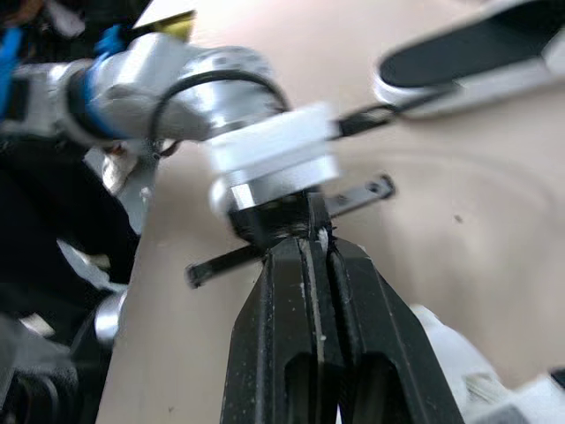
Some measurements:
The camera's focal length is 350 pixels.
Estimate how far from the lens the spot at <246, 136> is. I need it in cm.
Roughly 12.3 centimetres from the viewpoint.
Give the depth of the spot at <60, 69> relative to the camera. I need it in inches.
I'd say 9.9 inches.
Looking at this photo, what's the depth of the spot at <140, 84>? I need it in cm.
That's 20.3 centimetres.
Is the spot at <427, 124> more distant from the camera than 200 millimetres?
Yes.
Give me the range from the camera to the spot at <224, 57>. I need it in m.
Maybe 0.194 metres.
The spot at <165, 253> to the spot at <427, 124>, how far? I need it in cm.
The distance is about 22.6 centimetres.
